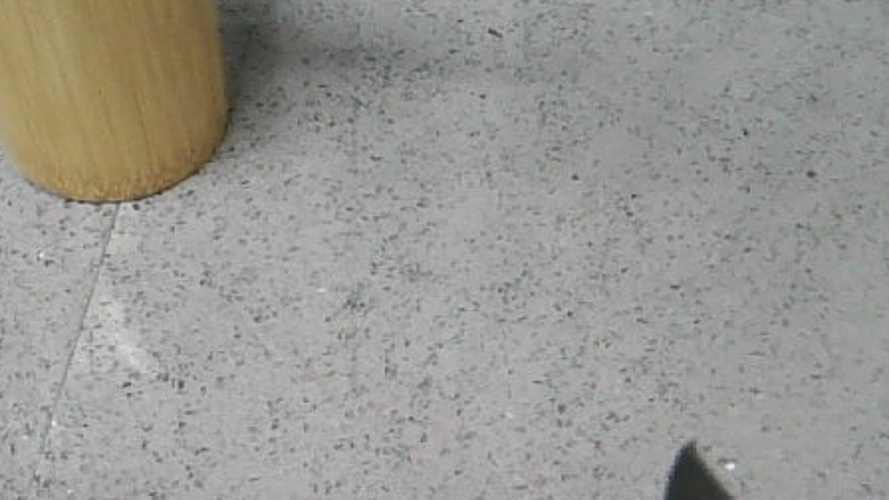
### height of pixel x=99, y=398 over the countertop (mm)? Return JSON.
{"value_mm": 0}

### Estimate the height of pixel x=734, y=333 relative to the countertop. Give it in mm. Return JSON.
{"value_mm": 0}

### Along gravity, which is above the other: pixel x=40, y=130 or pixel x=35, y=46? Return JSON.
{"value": "pixel x=35, y=46"}

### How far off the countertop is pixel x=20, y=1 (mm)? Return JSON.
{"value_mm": 88}

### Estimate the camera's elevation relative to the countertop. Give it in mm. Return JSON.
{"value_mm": 267}

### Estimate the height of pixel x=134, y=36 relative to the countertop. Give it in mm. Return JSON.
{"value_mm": 70}

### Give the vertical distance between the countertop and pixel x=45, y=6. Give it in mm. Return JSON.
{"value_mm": 86}

